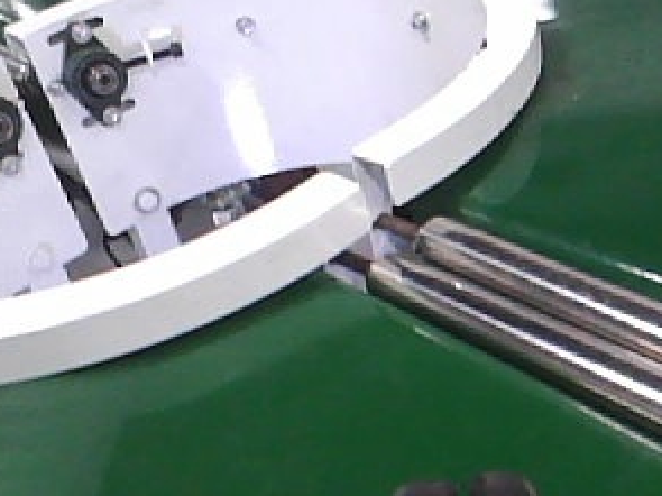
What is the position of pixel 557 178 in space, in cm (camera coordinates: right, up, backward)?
(14.5, 4.5, -70.4)

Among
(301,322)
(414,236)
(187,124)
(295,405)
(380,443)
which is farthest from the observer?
(187,124)

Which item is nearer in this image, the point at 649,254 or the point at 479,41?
the point at 649,254

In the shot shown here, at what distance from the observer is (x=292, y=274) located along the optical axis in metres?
0.66

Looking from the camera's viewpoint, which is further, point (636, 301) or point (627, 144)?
point (627, 144)

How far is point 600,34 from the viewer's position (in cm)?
87.3

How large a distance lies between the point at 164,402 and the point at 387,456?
0.14 metres

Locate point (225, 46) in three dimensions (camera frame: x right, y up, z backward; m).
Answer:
(-0.104, 0.203, -1.147)

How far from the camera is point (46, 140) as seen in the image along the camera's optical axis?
1.13 m

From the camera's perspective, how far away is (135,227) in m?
1.20

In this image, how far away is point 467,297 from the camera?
619 millimetres

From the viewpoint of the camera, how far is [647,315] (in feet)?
1.85

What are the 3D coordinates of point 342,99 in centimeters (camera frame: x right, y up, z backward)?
(1.3, 14.9, -112.9)

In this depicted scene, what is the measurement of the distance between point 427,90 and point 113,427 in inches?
21.68

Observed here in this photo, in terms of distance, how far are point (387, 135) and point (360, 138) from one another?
1.383 ft

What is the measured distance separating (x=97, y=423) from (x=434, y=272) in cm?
20.3

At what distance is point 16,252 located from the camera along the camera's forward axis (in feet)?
3.65

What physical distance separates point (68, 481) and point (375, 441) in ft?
0.51

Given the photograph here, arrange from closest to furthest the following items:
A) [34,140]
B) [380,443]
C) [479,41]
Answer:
[380,443] < [479,41] < [34,140]

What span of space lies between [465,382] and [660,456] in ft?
0.37

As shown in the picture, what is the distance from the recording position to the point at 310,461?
1.763 ft

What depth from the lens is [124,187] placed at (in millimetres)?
1186

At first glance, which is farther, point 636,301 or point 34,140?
point 34,140
